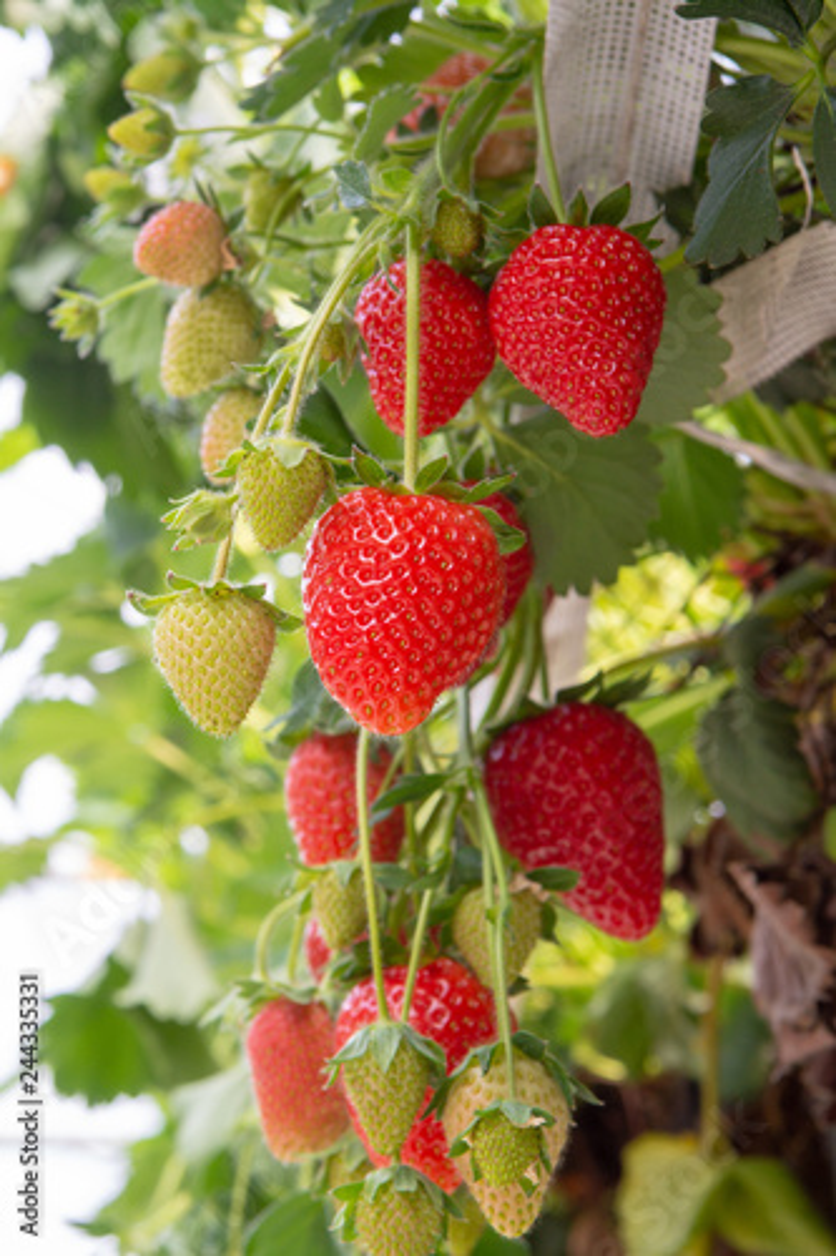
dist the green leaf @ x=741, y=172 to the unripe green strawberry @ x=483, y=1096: 7.1 inches
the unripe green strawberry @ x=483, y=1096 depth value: 14.9 inches
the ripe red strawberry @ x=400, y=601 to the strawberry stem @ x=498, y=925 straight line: 2.7 inches
